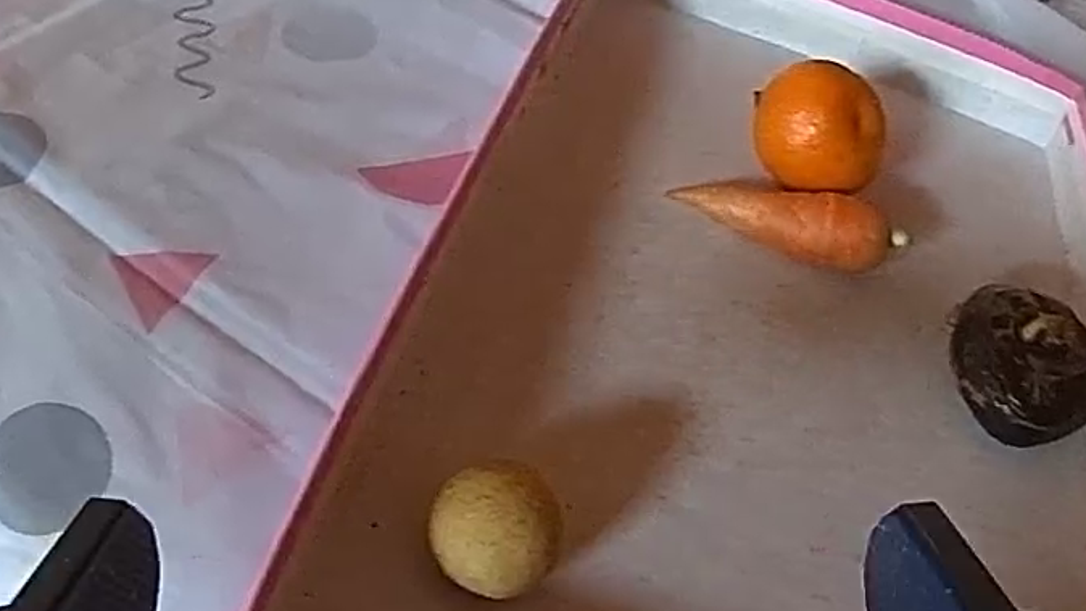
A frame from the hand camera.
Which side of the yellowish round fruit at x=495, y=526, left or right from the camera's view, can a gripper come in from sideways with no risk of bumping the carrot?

left

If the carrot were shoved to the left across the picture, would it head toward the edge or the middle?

the middle

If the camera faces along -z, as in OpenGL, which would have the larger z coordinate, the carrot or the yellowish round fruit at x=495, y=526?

the yellowish round fruit

